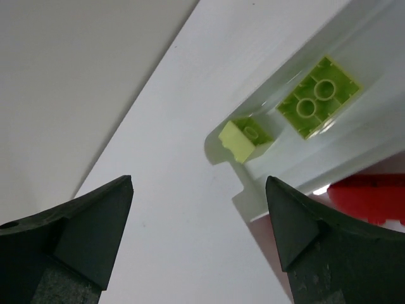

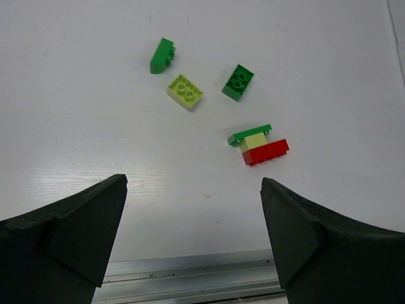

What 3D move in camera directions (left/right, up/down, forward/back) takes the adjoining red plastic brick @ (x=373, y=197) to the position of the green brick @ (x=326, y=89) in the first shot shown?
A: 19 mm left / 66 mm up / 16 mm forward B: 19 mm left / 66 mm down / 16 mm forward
A
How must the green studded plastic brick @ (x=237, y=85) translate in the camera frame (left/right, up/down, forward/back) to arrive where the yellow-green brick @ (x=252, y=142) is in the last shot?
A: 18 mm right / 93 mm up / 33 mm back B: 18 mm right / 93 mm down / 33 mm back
B
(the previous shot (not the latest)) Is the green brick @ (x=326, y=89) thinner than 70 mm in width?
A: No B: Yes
B
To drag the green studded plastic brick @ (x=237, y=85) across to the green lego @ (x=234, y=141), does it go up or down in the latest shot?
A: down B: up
A
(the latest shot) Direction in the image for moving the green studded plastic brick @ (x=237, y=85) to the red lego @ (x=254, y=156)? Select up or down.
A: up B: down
B
